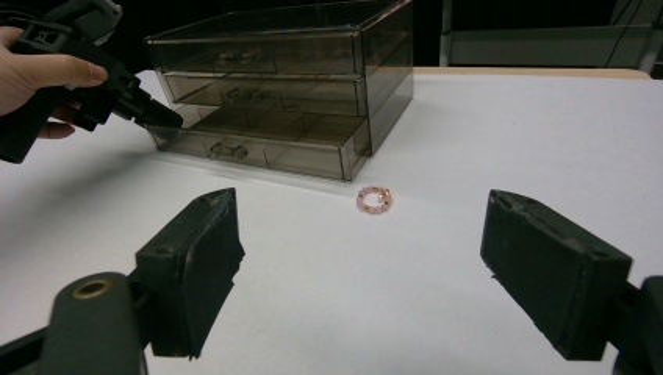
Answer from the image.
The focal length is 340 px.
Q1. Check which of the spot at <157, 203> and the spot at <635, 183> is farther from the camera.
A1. That's the spot at <157, 203>.

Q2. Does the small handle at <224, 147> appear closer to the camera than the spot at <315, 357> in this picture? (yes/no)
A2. No.

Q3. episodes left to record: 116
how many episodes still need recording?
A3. 116 episodes

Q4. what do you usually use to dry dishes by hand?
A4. a dish towel

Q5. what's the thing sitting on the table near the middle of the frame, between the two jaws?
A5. a small pink beaded ring or bracelet

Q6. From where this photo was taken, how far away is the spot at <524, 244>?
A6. Roughly 8.0 cm from the viewpoint.

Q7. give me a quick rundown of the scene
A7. A translucent smoky drawer unit sits on a white tabletop with its bottom drawer pulled open, and a small pink beaded loop lies in front of it. A hand at the left holds a black gripper-like device up to the drawers. Two dark gripper jaws frame the view in the foreground.

